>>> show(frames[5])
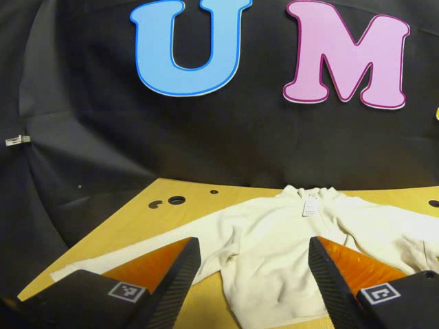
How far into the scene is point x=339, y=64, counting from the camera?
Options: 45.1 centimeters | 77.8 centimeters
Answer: 45.1 centimeters
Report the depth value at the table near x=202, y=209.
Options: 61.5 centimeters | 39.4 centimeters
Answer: 61.5 centimeters
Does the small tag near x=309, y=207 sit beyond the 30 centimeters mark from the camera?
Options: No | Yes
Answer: Yes
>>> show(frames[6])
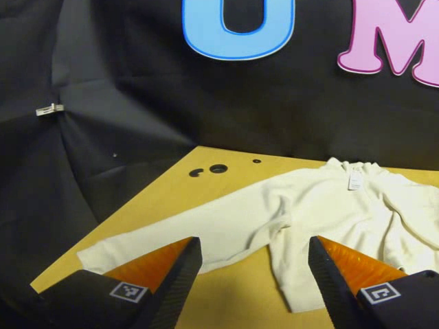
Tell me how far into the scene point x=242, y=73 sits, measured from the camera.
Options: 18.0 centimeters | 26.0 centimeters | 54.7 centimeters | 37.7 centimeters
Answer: 54.7 centimeters
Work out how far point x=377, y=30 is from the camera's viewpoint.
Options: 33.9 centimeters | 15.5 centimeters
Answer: 33.9 centimeters
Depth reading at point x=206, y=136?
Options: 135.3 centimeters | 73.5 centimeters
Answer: 73.5 centimeters
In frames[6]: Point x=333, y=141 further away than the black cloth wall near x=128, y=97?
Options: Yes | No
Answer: No
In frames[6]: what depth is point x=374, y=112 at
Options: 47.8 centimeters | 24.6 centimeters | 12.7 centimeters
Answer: 47.8 centimeters
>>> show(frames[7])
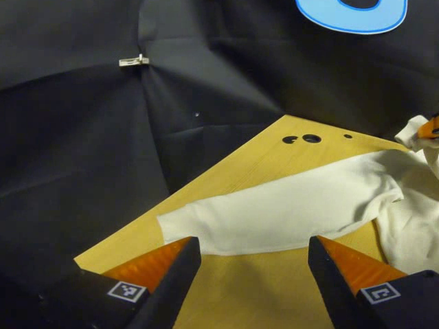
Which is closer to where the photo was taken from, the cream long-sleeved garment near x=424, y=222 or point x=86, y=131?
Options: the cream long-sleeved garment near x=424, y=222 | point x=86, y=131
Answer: the cream long-sleeved garment near x=424, y=222
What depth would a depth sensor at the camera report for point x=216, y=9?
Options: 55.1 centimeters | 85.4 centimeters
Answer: 55.1 centimeters
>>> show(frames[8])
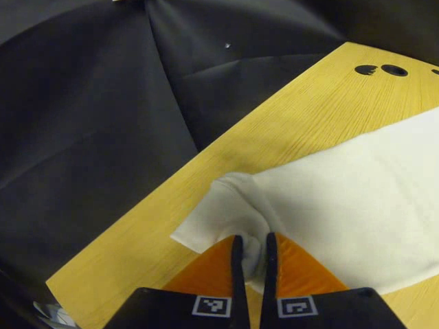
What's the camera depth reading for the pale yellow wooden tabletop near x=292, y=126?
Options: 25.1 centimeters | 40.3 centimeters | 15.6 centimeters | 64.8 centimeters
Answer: 25.1 centimeters
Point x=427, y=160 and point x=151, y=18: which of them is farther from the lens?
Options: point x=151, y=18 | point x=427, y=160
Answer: point x=151, y=18
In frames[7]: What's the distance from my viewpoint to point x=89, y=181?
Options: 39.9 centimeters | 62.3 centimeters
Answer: 62.3 centimeters
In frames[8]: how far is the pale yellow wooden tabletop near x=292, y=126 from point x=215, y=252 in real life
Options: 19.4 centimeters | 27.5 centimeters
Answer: 19.4 centimeters
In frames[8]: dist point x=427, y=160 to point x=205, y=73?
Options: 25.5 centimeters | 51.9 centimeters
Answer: 51.9 centimeters
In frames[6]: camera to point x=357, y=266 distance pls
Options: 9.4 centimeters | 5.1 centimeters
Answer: 9.4 centimeters
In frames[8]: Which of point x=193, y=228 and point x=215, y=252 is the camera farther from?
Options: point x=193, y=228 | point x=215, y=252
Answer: point x=193, y=228
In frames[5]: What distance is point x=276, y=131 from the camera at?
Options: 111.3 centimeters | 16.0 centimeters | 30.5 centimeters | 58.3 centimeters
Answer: 58.3 centimeters
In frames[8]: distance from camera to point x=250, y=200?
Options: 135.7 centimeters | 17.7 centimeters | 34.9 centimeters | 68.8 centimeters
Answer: 17.7 centimeters
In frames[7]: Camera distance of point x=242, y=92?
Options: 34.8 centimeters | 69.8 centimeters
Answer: 69.8 centimeters
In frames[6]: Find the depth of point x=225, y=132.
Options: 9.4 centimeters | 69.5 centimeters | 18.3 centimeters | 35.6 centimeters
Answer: 69.5 centimeters
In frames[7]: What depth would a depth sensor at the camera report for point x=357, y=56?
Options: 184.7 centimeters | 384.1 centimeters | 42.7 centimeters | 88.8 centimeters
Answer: 42.7 centimeters
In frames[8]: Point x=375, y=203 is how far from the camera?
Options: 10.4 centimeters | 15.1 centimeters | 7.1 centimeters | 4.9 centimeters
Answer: 15.1 centimeters
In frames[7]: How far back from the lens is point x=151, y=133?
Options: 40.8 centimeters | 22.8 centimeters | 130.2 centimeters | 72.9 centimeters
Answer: 72.9 centimeters
